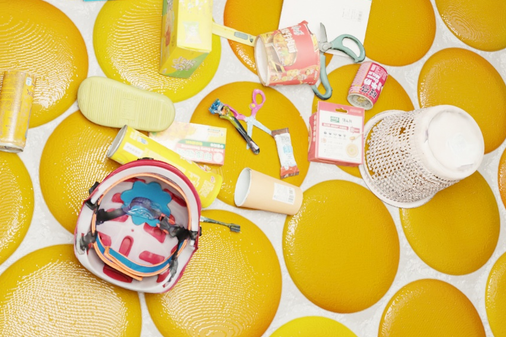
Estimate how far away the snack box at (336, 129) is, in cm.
118.2
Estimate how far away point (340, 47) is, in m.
1.20
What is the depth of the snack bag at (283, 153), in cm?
114.6
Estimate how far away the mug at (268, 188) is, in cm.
109.1
